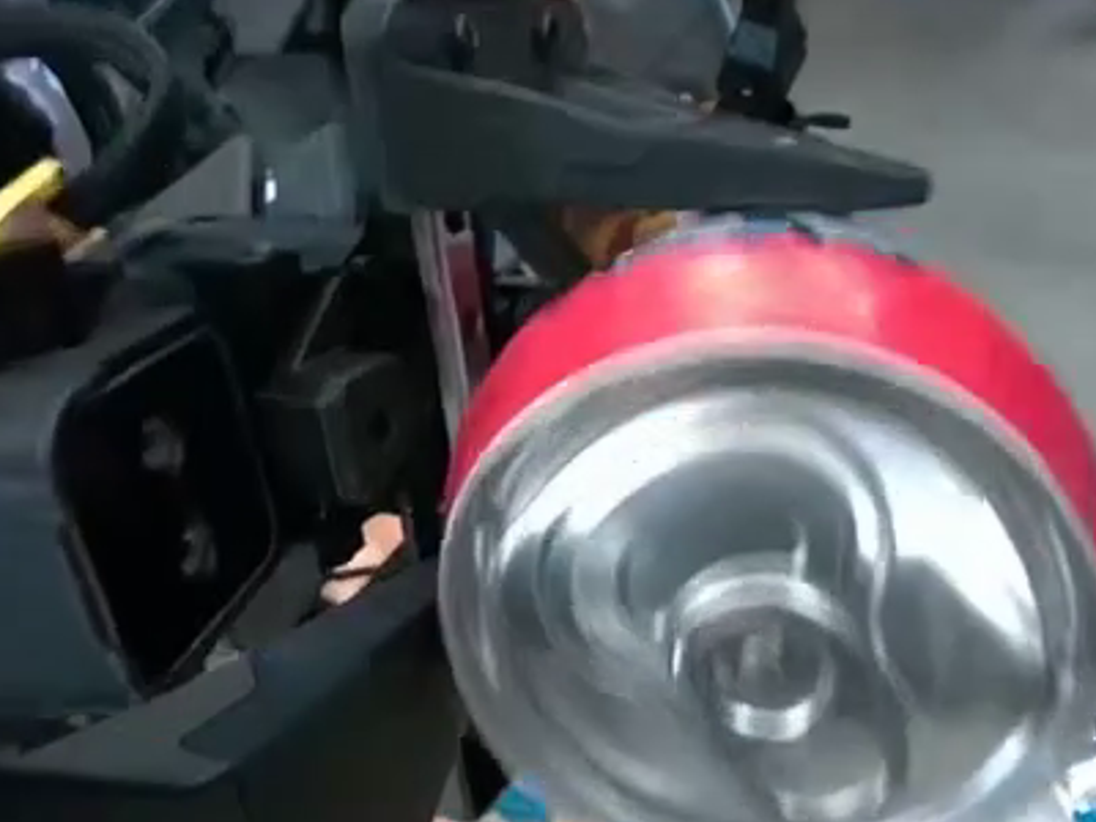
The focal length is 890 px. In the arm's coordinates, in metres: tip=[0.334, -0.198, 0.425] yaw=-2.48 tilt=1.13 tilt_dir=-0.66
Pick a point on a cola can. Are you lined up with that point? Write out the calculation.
Cola can: pixel (776, 609)
Spot straight below the gripper: (766, 582)
Gap right in the image ≈ 0.010 m
Gap up in the image ≈ -0.018 m
Image right, in the arm's axes = (cos(yaw), sin(yaw)) = (cos(-2.48), sin(-2.48)) = (-0.789, -0.614)
Image up, in the arm's axes = (-sin(yaw), cos(yaw)) = (0.614, -0.789)
Move = gap right * image right + gap up * image up = 0.010 * (-0.789, -0.614) + (-0.018) * (0.614, -0.789) = (-0.019, 0.008) m
New position = tip + move = (0.334, -0.198) + (-0.019, 0.008) = (0.315, -0.190) m
Length of the move = sqrt((-0.019)^2 + 0.008^2) = 0.021 m
Lined up (within 0.02 m)? 0.021 >= 0.02, so no
